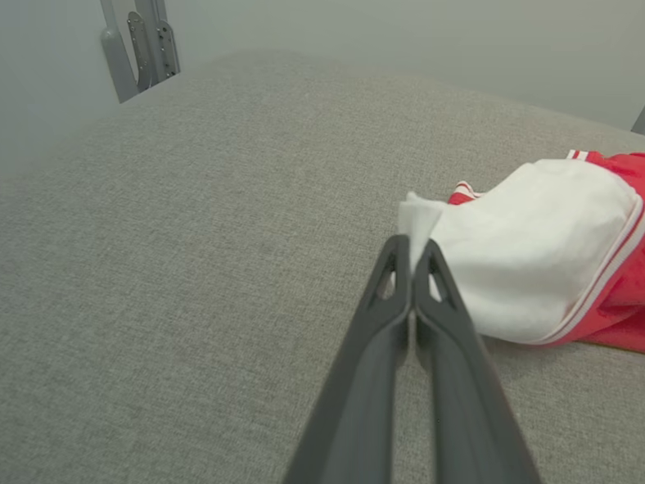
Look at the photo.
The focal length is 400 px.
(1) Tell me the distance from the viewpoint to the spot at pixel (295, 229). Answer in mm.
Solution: about 239 mm
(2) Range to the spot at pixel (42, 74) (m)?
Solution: about 0.679 m
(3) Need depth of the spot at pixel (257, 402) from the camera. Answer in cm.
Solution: about 17.8 cm
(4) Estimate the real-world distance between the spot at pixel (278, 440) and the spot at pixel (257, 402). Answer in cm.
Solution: about 1.8 cm
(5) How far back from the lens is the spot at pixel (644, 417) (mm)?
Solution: about 163 mm
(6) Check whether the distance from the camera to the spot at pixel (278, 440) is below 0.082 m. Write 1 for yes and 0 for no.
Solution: 0
